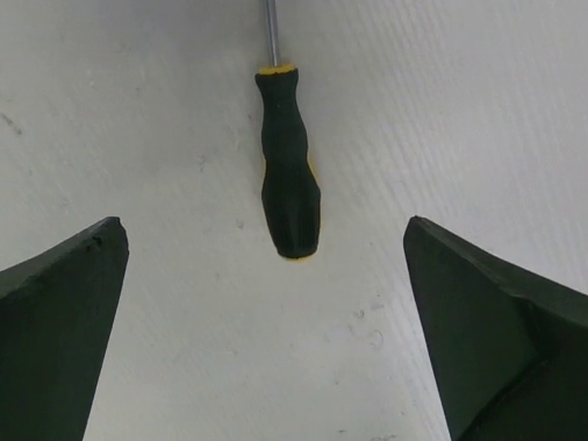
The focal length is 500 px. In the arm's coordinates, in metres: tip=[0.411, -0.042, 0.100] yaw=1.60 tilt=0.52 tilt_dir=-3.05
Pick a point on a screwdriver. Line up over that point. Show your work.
Screwdriver: at (289, 193)
Going straight down, the gripper lands at: (273, 162)
Offset right in the picture ~ 0.007 m
Offset up in the picture ~ -0.012 m
Picture right, in the arm's axes = (cos(yaw), sin(yaw)) = (cos(1.60), sin(1.60)) = (-0.029, 1.000)
Picture up, in the arm's axes = (-sin(yaw), cos(yaw)) = (-1.000, -0.029)
Move = offset right * picture right + offset up * picture up = 0.007 * (-0.029, 1.000) + (-0.012) * (-1.000, -0.029) = (0.012, 0.007) m
New position = tip + move = (0.411, -0.042) + (0.012, 0.007) = (0.423, -0.035) m
Distance to move = sqrt(0.012**2 + 0.007**2) = 0.014 m
Lined up to begin with (within 0.02 m)? 0.014 < 0.02, so yes
